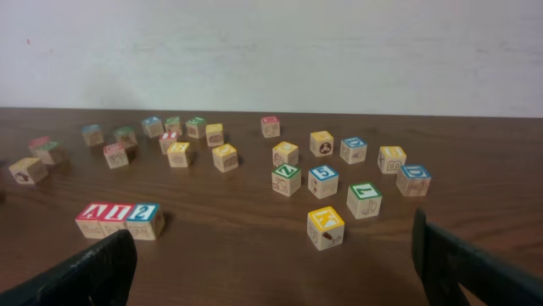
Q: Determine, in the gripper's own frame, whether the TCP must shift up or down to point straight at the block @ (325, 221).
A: Move the gripper down.
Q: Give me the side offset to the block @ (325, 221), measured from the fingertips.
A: From here, 6.0 centimetres to the right.
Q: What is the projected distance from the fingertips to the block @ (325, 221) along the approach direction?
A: Roughly 16.6 centimetres.
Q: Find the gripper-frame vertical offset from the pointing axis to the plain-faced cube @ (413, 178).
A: It's 10.6 centimetres down.
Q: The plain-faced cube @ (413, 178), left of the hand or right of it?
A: Right, no doubt.
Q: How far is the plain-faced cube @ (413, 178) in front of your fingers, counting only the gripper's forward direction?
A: Around 23.5 centimetres forward.
